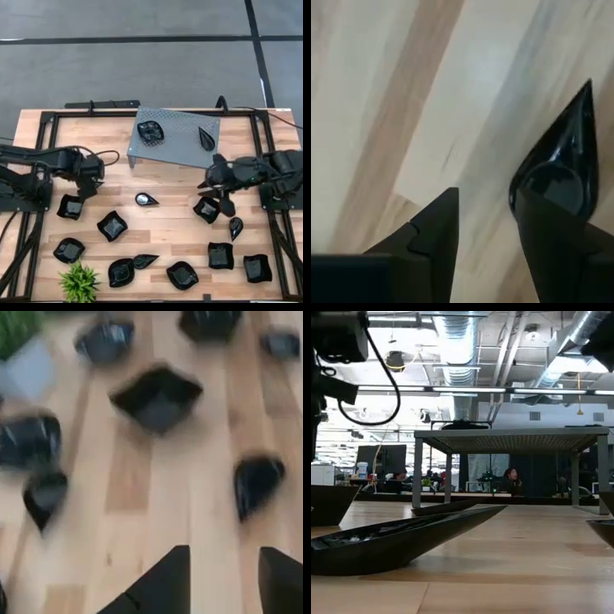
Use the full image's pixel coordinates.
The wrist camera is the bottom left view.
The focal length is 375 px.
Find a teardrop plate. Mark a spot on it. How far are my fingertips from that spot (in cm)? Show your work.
Where the fingertips would meet: at (227, 562), depth ≈ 10.9 cm
Teardrop plate: at (258, 480), depth ≈ 36.5 cm
Ahead = object depth − fingertip depth = 36.5 − 10.9 = 25.6 cm
Right of the fingertips ≈ 5.5 cm
Down from the fingertips ≈ -3.5 cm
Distance = √(ahead² + right² + down²) = √(25.6² + 5.5² + (-3.5)²) = 26.4 cm
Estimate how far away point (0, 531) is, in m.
0.39
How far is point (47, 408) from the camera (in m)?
0.49
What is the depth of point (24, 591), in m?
0.34
